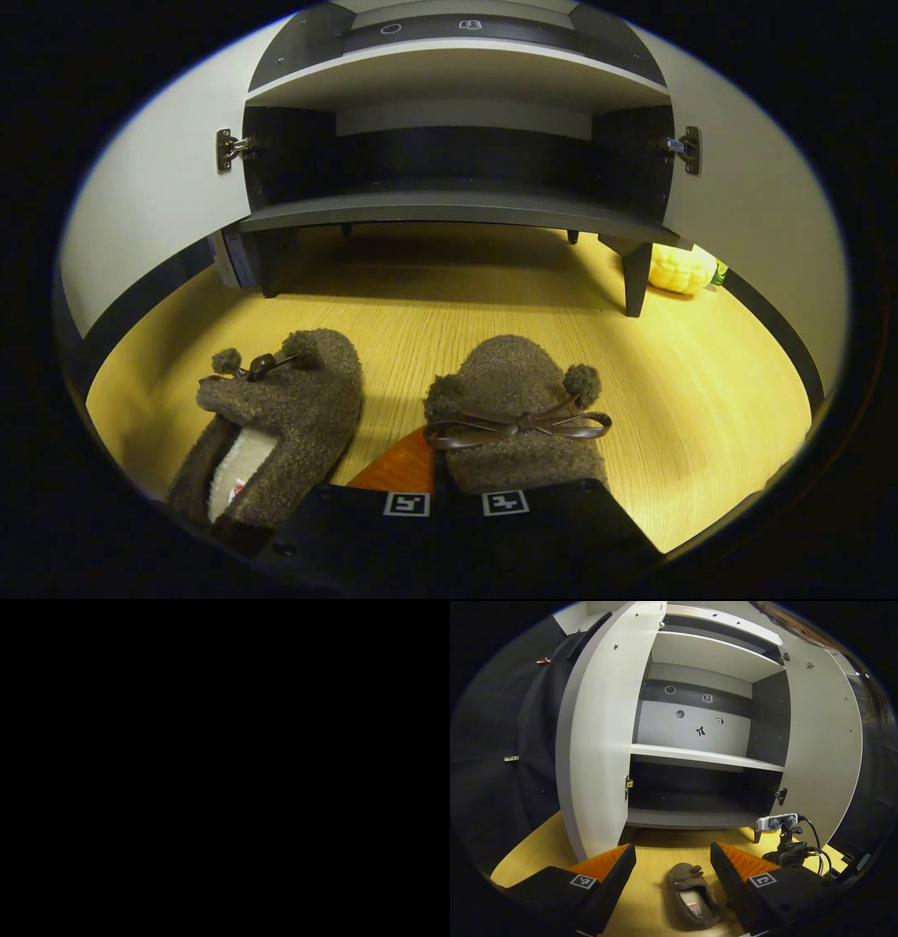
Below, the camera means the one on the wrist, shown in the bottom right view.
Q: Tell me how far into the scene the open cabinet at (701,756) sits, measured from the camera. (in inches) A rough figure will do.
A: Around 14 in
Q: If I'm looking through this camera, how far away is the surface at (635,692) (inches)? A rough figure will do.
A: Around 11 in
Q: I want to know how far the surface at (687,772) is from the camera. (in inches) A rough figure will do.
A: Around 25 in
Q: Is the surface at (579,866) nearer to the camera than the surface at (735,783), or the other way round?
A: The surface at (579,866)
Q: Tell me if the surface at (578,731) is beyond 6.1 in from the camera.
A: Nope
